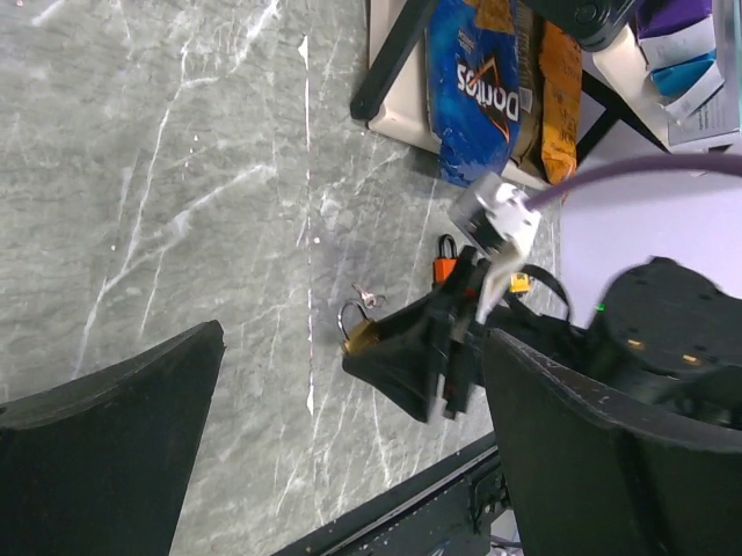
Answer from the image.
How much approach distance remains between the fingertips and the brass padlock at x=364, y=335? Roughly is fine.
12 centimetres
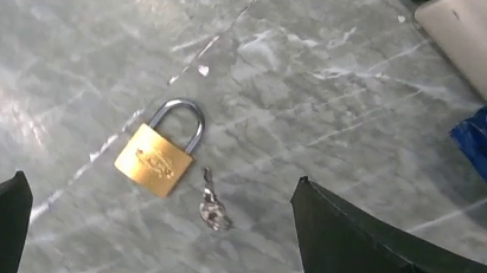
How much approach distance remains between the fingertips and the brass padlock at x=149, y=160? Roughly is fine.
8 centimetres
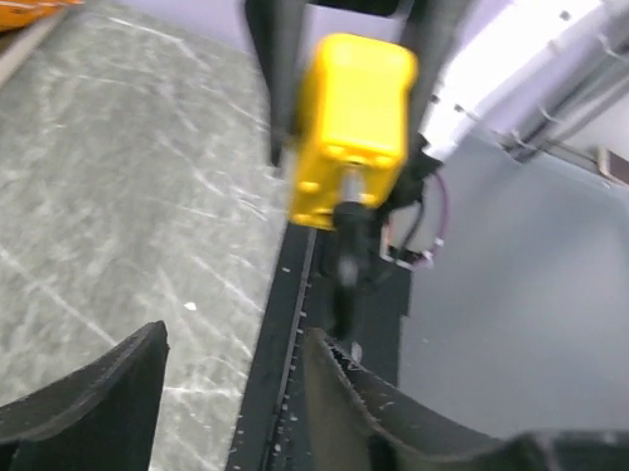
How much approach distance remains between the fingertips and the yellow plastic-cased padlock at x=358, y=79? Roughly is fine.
4 centimetres
